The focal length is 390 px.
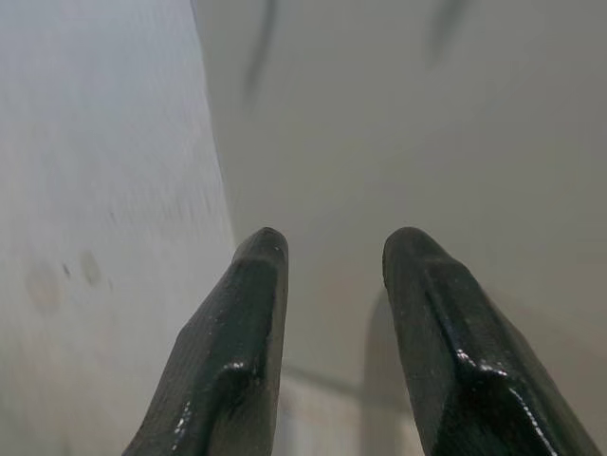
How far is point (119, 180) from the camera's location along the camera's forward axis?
239 millimetres

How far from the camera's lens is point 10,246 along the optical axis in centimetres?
40.1

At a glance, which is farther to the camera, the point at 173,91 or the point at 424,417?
the point at 173,91

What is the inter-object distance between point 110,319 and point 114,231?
0.292 ft

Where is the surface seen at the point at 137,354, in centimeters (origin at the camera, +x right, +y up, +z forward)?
(-13.0, -10.2, 29.8)

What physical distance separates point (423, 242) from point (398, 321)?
0.020m

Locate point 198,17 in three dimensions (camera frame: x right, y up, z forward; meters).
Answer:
(-0.043, 0.085, 0.158)

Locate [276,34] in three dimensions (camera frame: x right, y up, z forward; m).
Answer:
(-0.009, 0.065, 0.132)

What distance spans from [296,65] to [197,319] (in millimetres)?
97

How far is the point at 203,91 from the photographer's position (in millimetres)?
169

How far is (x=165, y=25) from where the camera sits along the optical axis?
17.4 centimetres

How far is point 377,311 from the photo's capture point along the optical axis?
0.416ft

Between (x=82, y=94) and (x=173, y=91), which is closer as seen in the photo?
(x=173, y=91)

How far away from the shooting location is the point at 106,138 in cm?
23.3

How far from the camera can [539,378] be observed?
0.189 ft

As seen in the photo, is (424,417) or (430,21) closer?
(424,417)

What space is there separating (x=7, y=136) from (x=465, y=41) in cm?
37.1

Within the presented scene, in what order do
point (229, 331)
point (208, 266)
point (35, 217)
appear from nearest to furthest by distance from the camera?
point (229, 331), point (208, 266), point (35, 217)

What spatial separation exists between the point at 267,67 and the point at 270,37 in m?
0.010

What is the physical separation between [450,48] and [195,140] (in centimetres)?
12.3

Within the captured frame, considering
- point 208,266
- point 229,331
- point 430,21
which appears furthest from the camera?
point 208,266

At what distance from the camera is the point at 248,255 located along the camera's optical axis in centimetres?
7.8

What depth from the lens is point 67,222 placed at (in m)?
0.304
